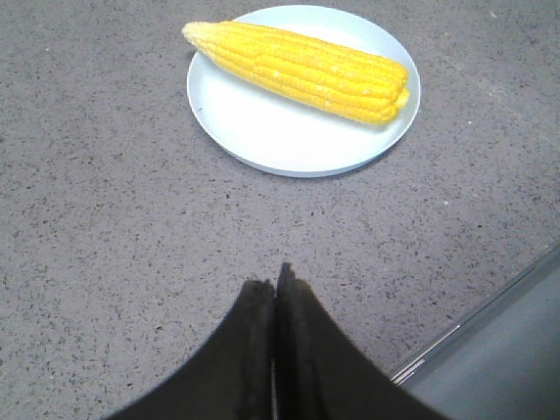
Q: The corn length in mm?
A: 180 millimetres
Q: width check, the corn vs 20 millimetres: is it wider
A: yes
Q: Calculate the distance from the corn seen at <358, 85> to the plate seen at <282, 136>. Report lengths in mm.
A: 68 millimetres
